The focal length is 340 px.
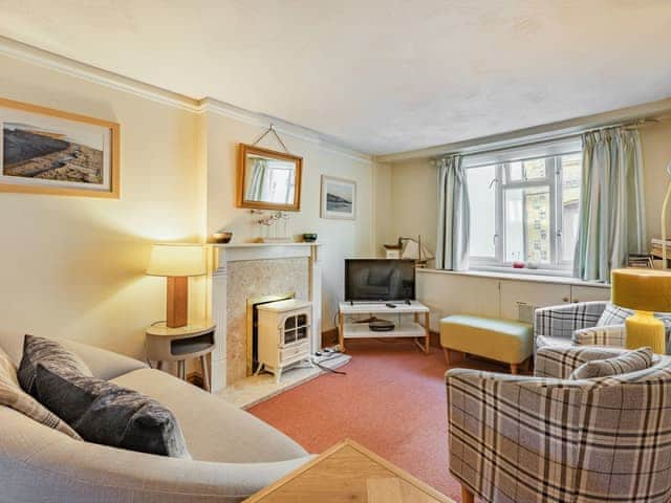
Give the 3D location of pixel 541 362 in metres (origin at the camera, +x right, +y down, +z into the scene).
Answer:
(1.08, 0.58, 1.79)

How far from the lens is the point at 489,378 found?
1.32m

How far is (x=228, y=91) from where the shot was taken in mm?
2629

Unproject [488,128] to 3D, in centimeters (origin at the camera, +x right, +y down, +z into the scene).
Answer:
(154, -124, 346)

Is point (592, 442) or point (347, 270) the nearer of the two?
point (592, 442)

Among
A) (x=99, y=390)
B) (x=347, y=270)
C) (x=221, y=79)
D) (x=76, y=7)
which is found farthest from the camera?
(x=347, y=270)

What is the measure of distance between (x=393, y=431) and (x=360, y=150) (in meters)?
3.25

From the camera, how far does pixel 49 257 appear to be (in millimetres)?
2168

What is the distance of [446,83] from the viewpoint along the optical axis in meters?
2.45

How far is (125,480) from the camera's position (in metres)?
0.74

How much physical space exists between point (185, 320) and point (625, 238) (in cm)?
377

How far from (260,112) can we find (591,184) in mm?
3109

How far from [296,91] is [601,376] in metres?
2.50

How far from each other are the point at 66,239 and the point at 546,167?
439 centimetres

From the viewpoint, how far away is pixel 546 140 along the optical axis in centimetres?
354

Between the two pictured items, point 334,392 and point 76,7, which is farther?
point 334,392

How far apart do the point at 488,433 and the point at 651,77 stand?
106 inches

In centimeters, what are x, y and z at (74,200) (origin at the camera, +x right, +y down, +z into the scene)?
(-172, -34, 227)

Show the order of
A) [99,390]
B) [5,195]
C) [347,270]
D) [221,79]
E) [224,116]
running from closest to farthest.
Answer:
[99,390], [5,195], [221,79], [224,116], [347,270]

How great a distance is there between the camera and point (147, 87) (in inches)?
101

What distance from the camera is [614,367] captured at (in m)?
1.25

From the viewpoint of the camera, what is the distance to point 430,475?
1855mm

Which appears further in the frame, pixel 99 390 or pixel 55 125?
pixel 55 125
